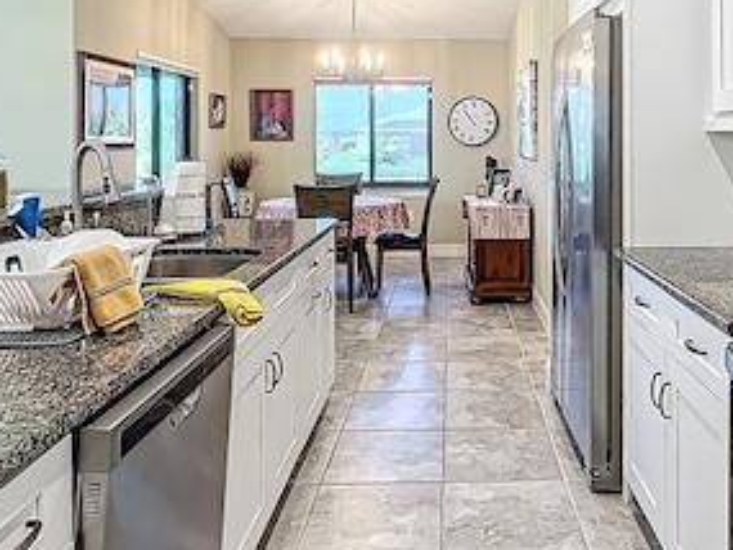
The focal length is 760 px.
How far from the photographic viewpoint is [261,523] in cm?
250

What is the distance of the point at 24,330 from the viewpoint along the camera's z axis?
1706 millimetres

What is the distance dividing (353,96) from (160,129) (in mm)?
2592

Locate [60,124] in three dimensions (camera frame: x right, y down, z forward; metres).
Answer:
(-1.70, -0.89, 4.49)

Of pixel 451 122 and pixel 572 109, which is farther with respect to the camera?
pixel 451 122

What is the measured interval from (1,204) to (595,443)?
213cm

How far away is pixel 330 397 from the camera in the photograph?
157 inches

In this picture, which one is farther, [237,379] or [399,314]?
[399,314]

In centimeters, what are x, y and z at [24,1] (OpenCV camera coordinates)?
(-190, -157, 438)

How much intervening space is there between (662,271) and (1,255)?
1.76 m

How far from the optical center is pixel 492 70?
8.02 metres

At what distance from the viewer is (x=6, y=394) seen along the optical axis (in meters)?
1.32

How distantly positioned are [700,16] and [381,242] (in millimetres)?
4199

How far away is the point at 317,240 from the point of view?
3.23 metres

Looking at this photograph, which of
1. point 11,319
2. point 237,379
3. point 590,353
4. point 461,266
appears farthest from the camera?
point 461,266

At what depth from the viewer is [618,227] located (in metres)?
2.61

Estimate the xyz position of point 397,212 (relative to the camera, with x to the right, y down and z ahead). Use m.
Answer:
(0.29, -0.56, 6.43)

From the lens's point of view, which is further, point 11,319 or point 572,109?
point 572,109

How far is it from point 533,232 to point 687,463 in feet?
12.9

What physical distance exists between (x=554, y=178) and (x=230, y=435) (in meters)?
2.06

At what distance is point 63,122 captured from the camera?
4.49 m

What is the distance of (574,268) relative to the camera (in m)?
2.99

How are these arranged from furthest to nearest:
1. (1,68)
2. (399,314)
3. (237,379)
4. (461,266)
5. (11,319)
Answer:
(461,266), (399,314), (1,68), (237,379), (11,319)
